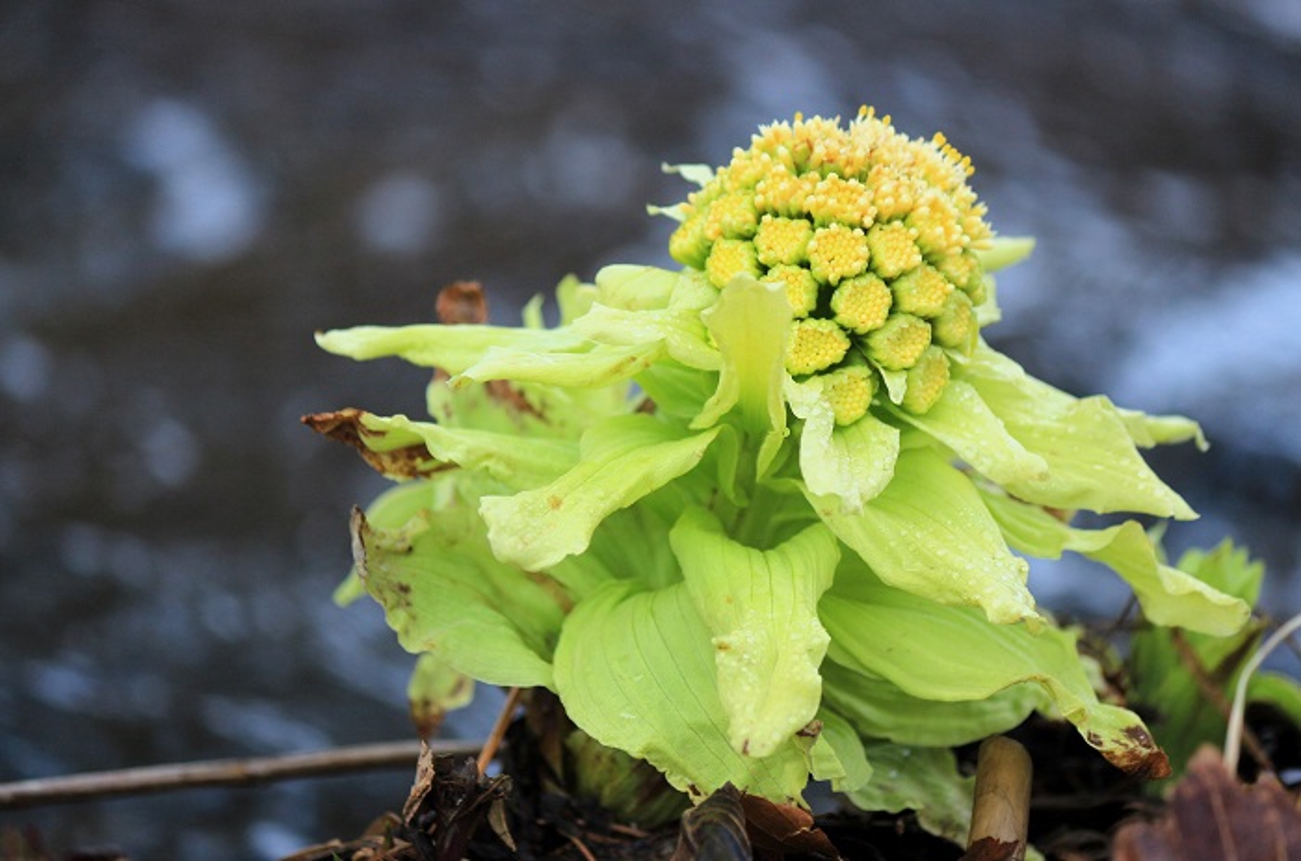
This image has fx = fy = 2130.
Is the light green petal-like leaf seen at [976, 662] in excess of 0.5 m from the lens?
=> no
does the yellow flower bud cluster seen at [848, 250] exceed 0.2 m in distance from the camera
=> yes
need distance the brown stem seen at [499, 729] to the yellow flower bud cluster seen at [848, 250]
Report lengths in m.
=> 0.097 m
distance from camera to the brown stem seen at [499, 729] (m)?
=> 0.339 m
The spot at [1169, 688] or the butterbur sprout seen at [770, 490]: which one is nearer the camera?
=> the butterbur sprout seen at [770, 490]
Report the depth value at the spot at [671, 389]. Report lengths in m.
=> 0.326 m
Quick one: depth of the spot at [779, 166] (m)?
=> 0.309 m
